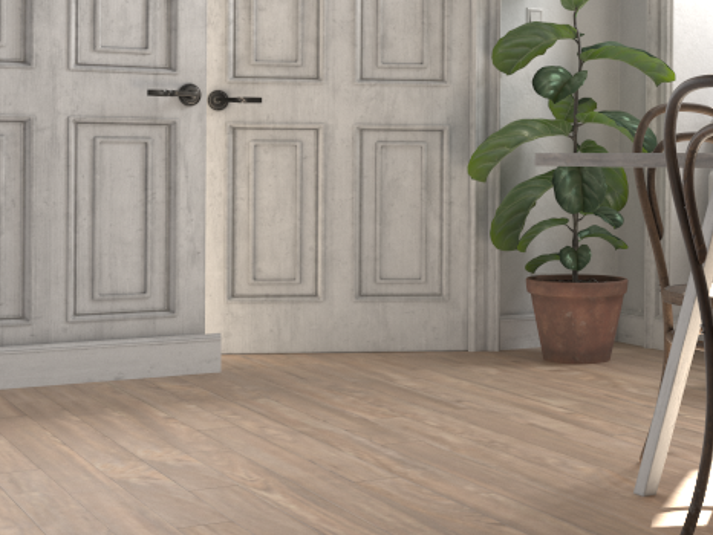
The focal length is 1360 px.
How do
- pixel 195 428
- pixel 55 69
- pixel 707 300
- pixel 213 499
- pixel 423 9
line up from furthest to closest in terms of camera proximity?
pixel 423 9, pixel 55 69, pixel 195 428, pixel 213 499, pixel 707 300

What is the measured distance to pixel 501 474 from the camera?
3.31 m

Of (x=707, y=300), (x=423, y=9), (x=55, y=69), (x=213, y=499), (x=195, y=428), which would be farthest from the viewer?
(x=423, y=9)

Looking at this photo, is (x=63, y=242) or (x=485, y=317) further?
(x=485, y=317)

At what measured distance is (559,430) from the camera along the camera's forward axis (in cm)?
383

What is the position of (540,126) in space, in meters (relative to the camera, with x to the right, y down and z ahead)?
(0.70, -0.54, 5.11)

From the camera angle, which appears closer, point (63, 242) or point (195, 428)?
point (195, 428)

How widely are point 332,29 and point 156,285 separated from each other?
122cm

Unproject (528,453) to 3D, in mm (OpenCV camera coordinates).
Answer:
(448, 483, 3544)

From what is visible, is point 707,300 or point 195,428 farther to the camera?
point 195,428

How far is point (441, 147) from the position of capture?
5378 millimetres

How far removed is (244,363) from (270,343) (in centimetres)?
25

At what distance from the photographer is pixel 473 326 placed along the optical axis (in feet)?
17.7

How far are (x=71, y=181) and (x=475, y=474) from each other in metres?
2.05

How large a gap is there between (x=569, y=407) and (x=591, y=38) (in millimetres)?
1977

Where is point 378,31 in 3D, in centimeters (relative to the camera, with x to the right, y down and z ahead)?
(9, -93, 533)

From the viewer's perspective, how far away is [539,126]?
5109mm

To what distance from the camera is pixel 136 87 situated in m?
4.81

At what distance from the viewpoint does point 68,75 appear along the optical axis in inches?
185

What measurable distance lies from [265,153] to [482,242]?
36.3 inches

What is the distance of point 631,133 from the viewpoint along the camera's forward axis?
16.0 feet

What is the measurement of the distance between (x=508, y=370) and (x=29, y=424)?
1712 mm

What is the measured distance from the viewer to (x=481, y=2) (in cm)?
532
